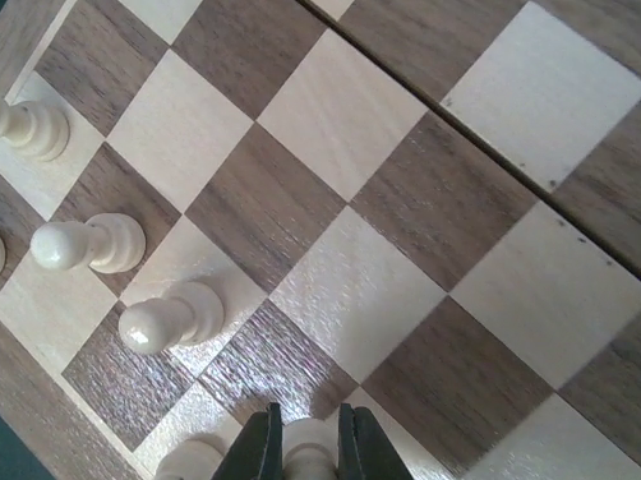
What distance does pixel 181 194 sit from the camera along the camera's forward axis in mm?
127

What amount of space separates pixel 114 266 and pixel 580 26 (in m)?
0.12

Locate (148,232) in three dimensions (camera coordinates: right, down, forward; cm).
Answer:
(-4.5, -0.2, 12.9)

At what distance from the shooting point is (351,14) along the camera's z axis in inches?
4.60

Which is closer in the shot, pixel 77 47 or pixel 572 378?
pixel 572 378

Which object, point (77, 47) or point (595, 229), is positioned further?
point (77, 47)

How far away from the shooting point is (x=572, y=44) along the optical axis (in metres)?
0.11

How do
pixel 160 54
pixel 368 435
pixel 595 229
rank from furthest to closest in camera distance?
pixel 160 54 > pixel 595 229 > pixel 368 435

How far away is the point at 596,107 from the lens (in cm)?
10.6

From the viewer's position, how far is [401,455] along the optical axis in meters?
0.12

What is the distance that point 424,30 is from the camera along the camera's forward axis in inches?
4.47

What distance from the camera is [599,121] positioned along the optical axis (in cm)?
10.6

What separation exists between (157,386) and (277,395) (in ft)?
0.11

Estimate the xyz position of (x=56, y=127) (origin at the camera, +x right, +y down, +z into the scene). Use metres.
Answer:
(-0.070, -0.030, 0.130)

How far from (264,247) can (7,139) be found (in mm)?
71

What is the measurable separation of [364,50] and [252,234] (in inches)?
1.97

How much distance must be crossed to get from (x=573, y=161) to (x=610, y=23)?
0.093 feet

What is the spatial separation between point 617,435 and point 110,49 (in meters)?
0.15

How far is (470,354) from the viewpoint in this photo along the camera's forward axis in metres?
0.11

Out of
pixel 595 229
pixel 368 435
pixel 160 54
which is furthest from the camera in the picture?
pixel 160 54

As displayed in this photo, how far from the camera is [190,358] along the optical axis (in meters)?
0.13

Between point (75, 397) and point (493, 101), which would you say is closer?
point (493, 101)

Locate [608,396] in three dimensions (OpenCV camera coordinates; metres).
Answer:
(0.060, 0.033, 0.106)
